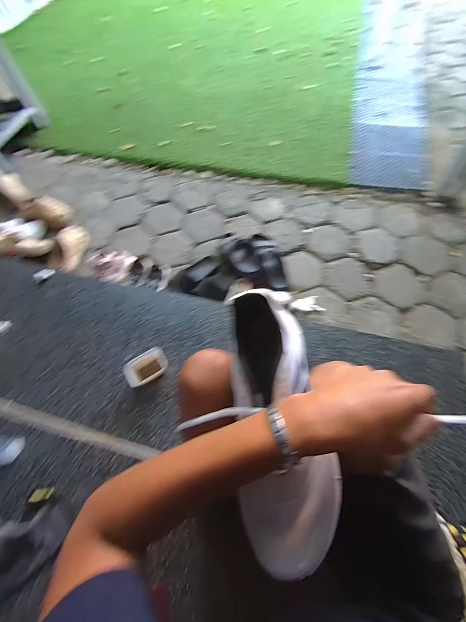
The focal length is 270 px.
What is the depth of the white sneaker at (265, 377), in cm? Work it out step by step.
Edges: (280, 292), (294, 579)
Real span across the view ≈ 34.2 cm
Span in pixels = √((294 − 280)² + (579 − 292)²) = 287 px
Distance from the camera = focal length × real span ÷ span in pixels = 270 × 34.2 ÷ 287 = 32.2 cm
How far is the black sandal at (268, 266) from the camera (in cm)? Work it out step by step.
Edges: (261, 234), (283, 291)
Real span across the view ≈ 25.7 cm
Span in pixels = √((283 − 261)² + (291 − 234)²) = 61 px
Distance from the camera = focal length × real span ÷ span in pixels = 270 × 25.7 ÷ 61 = 113.8 cm
